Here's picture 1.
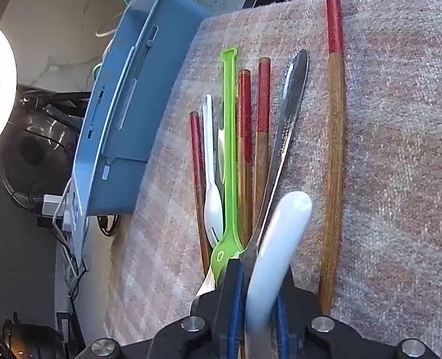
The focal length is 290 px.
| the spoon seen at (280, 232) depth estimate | 9.0 cm |
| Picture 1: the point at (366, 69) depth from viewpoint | 11.3 cm |
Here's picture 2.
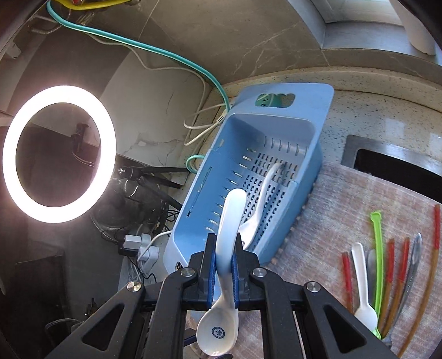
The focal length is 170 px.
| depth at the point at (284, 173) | 26.5 cm |
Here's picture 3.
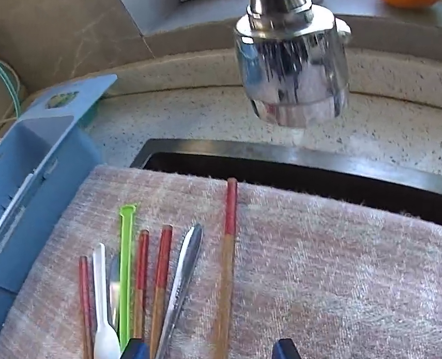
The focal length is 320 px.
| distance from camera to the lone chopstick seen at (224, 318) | 16.4 cm |
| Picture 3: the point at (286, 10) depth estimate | 11.4 cm |
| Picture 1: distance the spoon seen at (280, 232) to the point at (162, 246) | 16.5 cm |
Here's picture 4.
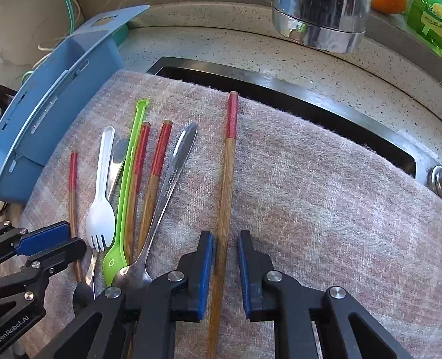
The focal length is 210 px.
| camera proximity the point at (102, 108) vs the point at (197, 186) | the point at (197, 186) |
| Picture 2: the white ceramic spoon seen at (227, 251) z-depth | 9.4 cm |
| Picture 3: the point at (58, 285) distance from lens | 23.0 cm |
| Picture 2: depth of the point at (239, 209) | 9.4 cm |
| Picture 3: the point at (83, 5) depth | 35.5 cm |
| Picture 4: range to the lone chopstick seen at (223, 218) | 12.5 cm |
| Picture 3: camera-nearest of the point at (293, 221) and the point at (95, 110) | the point at (293, 221) |
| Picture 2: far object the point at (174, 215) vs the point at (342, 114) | the point at (174, 215) |
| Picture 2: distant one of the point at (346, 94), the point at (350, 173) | the point at (346, 94) |
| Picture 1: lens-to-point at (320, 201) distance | 12.3 cm |
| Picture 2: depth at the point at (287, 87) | 21.7 cm |
